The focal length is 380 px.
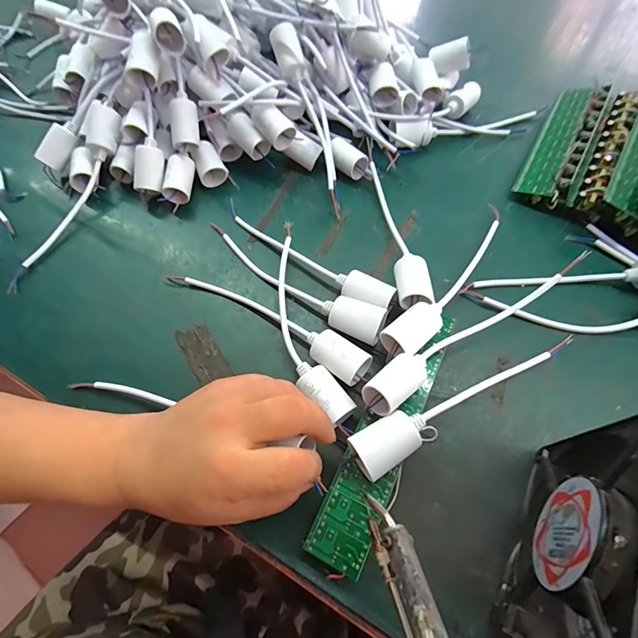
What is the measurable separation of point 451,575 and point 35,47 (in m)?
0.846

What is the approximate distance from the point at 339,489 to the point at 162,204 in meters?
0.337

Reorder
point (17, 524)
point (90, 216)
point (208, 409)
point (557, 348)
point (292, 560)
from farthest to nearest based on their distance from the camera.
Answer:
point (17, 524)
point (90, 216)
point (557, 348)
point (292, 560)
point (208, 409)

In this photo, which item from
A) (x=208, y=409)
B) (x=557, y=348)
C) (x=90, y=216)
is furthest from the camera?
(x=90, y=216)

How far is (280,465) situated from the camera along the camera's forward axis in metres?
0.206

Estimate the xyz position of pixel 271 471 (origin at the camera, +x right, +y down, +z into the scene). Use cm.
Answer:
(-2.6, 8.3, 20.4)

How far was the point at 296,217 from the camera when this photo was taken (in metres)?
0.394

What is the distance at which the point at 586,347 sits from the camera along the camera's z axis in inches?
12.56

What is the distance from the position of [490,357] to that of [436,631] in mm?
207

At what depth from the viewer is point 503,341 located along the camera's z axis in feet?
1.060

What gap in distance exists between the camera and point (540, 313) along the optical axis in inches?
13.24

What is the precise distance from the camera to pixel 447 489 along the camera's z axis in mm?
274

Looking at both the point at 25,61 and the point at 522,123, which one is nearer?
the point at 522,123

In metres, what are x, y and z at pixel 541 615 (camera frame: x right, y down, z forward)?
(0.130, 0.174, 0.220)

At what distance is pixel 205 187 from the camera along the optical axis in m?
0.413

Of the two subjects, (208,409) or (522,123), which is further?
(522,123)

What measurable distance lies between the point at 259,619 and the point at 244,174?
438mm

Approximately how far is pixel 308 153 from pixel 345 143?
1.65 inches

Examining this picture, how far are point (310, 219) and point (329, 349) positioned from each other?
16.4 cm

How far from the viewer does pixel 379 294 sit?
31.5 cm

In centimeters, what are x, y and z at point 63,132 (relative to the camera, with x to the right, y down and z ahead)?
(-28.1, -20.5, 41.3)

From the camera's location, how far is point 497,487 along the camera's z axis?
0.272m

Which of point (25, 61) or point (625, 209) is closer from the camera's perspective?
point (625, 209)
